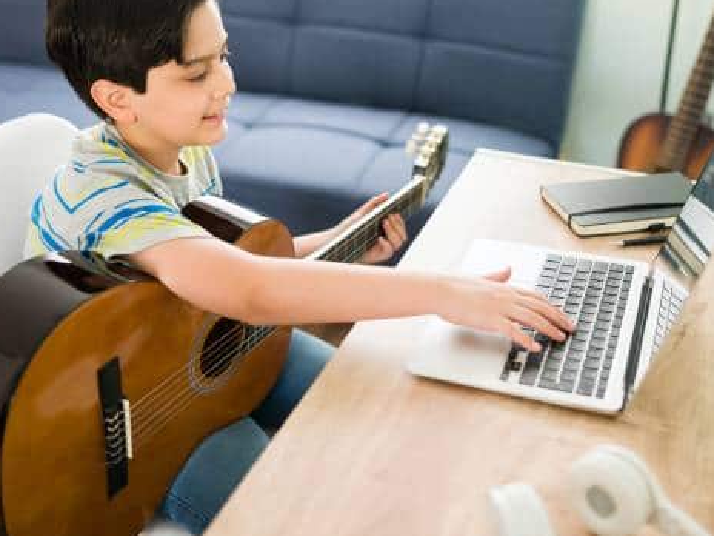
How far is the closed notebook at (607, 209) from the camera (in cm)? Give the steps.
Opposite edges: (543, 202), (694, 181)
True size ≈ 22.4 cm
Apparent size = √((694 - 543)² + (202 - 181)²) = 152 px
Focal length ≈ 1070 px
Depth = focal length × true size / apparent size = 1070 × 22.4 / 152 = 157.7 cm
